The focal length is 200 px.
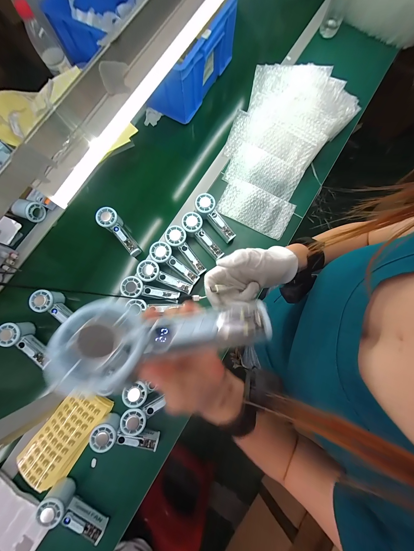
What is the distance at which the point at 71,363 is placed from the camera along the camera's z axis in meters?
0.12

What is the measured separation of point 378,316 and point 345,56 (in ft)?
3.72

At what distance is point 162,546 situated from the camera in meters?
0.73

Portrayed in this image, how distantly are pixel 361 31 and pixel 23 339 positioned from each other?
149.9 centimetres

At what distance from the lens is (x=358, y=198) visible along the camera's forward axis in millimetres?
1330

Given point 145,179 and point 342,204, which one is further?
point 342,204

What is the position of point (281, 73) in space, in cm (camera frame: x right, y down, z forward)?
(21.4, -58.4, 56.3)

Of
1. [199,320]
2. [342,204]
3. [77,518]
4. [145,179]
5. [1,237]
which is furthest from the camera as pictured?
[342,204]

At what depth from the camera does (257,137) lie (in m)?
0.58

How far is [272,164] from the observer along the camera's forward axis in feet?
1.93

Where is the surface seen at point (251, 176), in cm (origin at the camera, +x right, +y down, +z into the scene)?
(13.7, -30.4, 60.2)

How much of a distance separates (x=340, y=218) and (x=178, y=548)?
6.185ft

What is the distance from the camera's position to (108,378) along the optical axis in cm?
11.8

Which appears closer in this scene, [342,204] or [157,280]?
[157,280]

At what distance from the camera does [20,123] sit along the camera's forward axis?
578mm

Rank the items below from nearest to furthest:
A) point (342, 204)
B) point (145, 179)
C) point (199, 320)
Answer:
point (199, 320), point (145, 179), point (342, 204)

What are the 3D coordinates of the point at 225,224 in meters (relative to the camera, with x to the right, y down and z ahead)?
(0.052, -0.145, 0.560)

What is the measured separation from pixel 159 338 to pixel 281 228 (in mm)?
549

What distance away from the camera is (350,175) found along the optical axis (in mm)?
1448

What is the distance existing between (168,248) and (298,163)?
1.508 ft

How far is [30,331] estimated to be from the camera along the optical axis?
542mm

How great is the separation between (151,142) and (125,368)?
0.77 meters

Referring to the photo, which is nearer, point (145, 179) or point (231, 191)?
point (231, 191)
